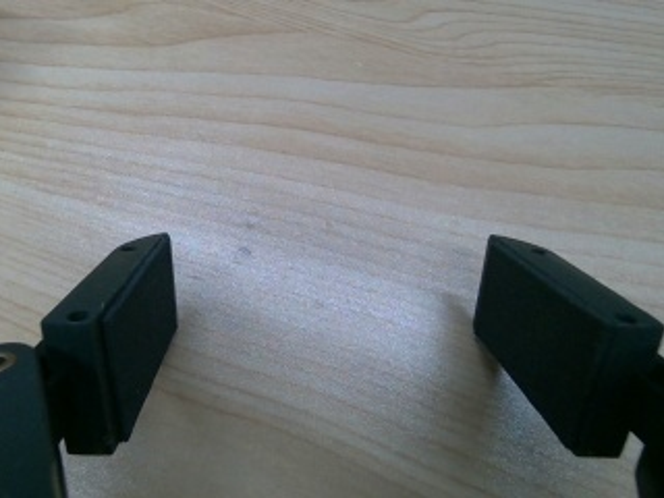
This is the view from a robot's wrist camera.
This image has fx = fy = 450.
### distance camera the point at column 42, row 287
1: 19.3cm 2: 36.4cm 3: 10.2cm
3: 10.2cm

### Camera-wise, the point at column 364, row 86 or the point at column 326, row 376, which is closer?
1: the point at column 326, row 376 2: the point at column 364, row 86
1: the point at column 326, row 376

### the point at column 268, row 339 further from lens than the point at column 571, row 119
1: No 2: Yes
1: No

### Where along the depth axis is the point at column 13, row 30, counting from the camera?
1: 6.8cm 2: 14.3cm 3: 30.3cm
2: 14.3cm

### How far from the camera would you say the point at column 81, row 175 is?
1: 11.8cm 2: 22.1cm 3: 41.3cm
1: 11.8cm

### What distance is there between the point at column 571, row 119 and the point at column 13, row 30?
1: 42.1cm 2: 18.4cm 3: 27.8cm 4: 63.8cm
2: 18.4cm

